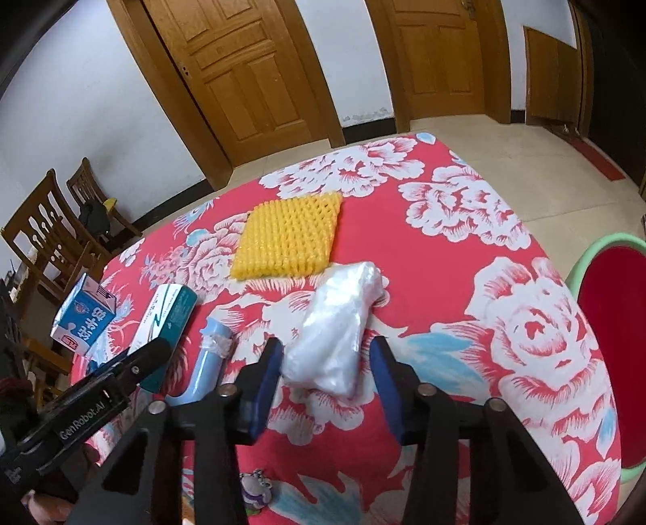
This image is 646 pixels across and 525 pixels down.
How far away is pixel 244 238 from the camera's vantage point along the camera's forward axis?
0.20 m

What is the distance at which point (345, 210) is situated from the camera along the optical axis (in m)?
0.20

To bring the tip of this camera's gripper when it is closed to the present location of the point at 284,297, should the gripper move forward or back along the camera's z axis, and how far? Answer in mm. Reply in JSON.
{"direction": "forward", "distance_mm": 38}

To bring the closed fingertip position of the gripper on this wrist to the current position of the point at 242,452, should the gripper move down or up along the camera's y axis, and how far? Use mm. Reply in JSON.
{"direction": "down", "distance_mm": 62}

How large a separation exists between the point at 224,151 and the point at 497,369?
2040 mm

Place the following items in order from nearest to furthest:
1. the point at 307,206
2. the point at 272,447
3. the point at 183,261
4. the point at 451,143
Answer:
the point at 272,447
the point at 307,206
the point at 183,261
the point at 451,143

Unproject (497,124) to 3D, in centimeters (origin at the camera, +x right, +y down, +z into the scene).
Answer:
(127.4, -114.5, 121.0)

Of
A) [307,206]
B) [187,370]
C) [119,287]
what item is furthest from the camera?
[119,287]

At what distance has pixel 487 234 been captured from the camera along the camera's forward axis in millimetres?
147

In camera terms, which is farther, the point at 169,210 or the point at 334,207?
the point at 169,210

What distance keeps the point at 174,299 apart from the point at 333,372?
0.13m

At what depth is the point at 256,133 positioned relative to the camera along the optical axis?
1528 mm

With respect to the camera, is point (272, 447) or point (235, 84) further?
point (235, 84)

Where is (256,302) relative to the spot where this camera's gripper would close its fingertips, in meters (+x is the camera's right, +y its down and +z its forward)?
(-0.049, -0.021, 0.043)

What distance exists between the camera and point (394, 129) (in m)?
1.35

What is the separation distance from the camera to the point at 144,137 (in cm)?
113.6

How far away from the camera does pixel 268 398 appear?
0.09 metres

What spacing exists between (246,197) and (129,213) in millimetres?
2126

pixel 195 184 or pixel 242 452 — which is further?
pixel 195 184

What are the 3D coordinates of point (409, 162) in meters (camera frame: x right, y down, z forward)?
(0.087, -0.120, 0.220)

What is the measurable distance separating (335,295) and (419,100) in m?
1.89

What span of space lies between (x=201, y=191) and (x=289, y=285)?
5.936ft

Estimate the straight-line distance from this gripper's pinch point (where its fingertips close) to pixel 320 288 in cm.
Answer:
3.2

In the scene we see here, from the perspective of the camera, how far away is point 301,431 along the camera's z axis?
0.370ft

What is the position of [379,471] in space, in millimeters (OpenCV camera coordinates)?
(27, 90, 90)

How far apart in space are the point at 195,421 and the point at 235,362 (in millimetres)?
88

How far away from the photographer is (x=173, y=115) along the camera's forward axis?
3.548ft
